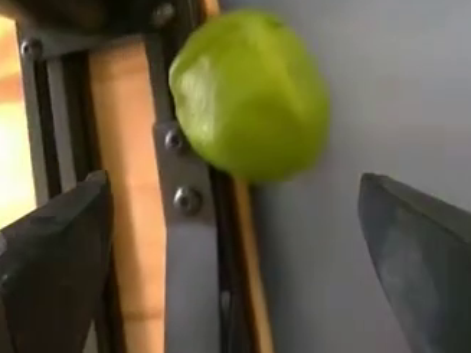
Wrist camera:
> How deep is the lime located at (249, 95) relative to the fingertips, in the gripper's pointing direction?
3.1cm
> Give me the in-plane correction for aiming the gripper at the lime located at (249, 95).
0.5cm right, 1.4cm up
